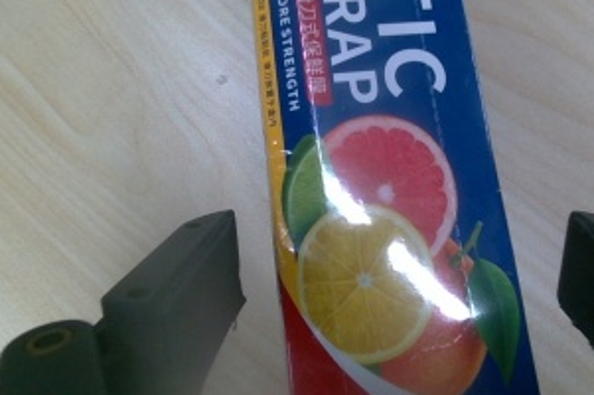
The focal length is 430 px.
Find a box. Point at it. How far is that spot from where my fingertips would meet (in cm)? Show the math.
Where the fingertips would meet: at (394, 240), depth ≈ 11.2 cm
Box: at (411, 370), depth ≈ 8.5 cm
Forward = object depth − fingertip depth = 8.5 − 11.2 = -2.7 cm
Right of the fingertips ≈ 0.1 cm
Down from the fingertips ≈ 2.4 cm
Total distance = √(forward² + right² + down²) = √((-2.7)² + 0.1² + 2.4²) = 3.6 cm
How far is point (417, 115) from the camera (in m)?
0.09
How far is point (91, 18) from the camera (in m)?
0.15
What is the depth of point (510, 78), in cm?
15.0
